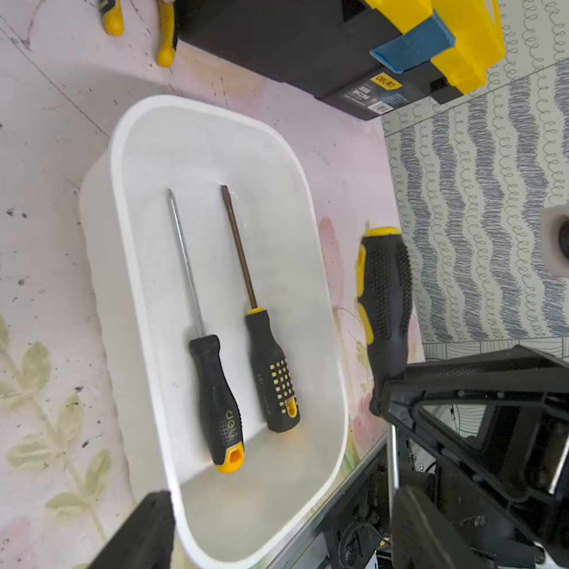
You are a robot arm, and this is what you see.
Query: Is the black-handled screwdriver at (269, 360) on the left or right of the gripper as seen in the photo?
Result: left
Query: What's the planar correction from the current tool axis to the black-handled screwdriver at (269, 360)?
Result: Left: 0.011 m and down: 0.097 m.
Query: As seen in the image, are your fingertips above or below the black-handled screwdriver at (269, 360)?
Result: Below.
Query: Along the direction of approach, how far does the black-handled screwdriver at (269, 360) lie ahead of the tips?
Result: Roughly 0.191 m.
